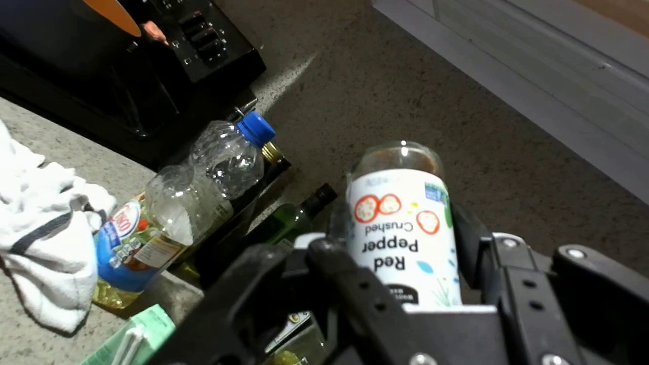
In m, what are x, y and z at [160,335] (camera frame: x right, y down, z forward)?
(-0.137, 0.126, 0.307)

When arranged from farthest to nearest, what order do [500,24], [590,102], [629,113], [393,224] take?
[500,24], [590,102], [629,113], [393,224]

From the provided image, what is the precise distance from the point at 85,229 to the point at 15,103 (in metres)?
0.332

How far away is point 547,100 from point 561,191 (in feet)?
0.474

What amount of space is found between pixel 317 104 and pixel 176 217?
0.449m

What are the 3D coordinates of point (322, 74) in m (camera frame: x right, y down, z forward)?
(-0.011, -0.238, 0.818)

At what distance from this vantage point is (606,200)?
53.5 centimetres

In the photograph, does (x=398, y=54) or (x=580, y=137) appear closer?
(x=580, y=137)

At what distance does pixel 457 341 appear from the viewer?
85 mm

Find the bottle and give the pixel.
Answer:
(401, 223)

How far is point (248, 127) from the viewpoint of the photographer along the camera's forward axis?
1.457 feet

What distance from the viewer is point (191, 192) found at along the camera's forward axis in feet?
1.426

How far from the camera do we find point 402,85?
0.731 m

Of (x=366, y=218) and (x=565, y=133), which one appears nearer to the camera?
(x=366, y=218)

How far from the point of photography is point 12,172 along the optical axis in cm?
42.2

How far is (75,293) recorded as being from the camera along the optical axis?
1.235 ft

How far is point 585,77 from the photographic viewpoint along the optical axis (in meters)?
0.469

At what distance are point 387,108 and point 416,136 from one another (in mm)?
87
